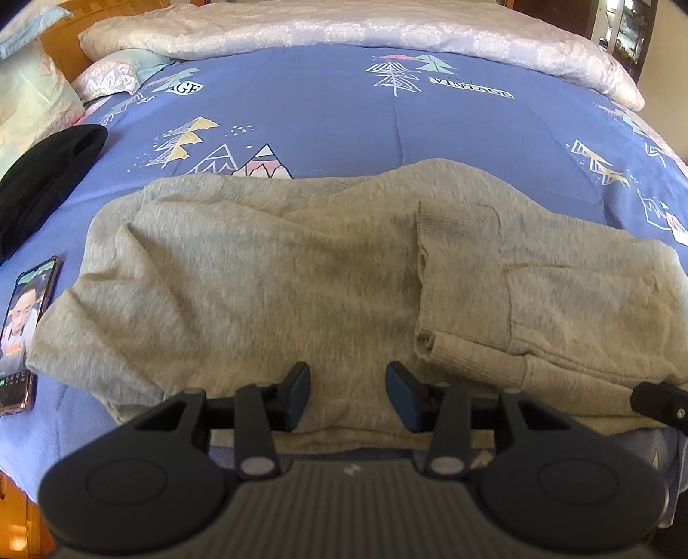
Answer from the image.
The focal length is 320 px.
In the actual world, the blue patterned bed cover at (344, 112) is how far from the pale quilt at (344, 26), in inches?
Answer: The blue patterned bed cover at (344, 112) and the pale quilt at (344, 26) sit about 19.5 in from each other.
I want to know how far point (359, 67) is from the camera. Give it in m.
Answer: Point (359, 67) has a depth from the camera of 0.499 m.
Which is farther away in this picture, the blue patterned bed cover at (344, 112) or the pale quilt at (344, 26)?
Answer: From the camera's viewpoint, the farther of the blue patterned bed cover at (344, 112) and the pale quilt at (344, 26) is the pale quilt.
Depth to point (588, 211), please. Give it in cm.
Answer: The distance between the lens and point (588, 211) is 26.5 cm.
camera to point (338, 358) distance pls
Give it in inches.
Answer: The z-distance from the camera to point (338, 358) is 6.0 in.
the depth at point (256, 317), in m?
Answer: Looking through the camera, point (256, 317) is about 0.160 m away.
